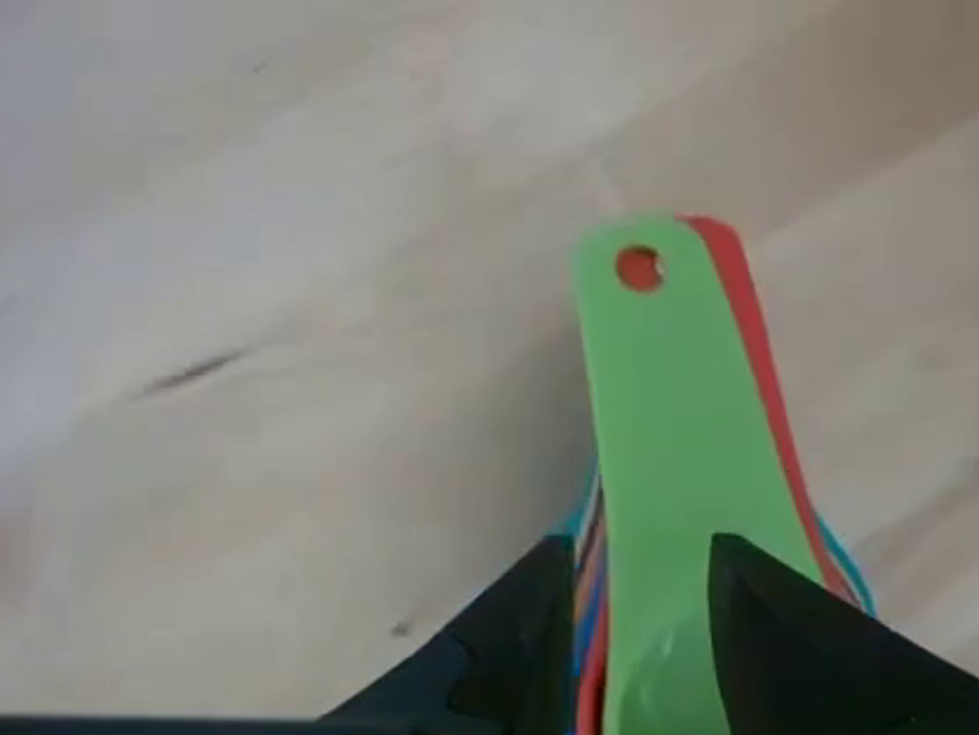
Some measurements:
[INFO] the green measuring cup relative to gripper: Right by 0.5 inches; up by 0.1 inches; forward by 1.4 inches.
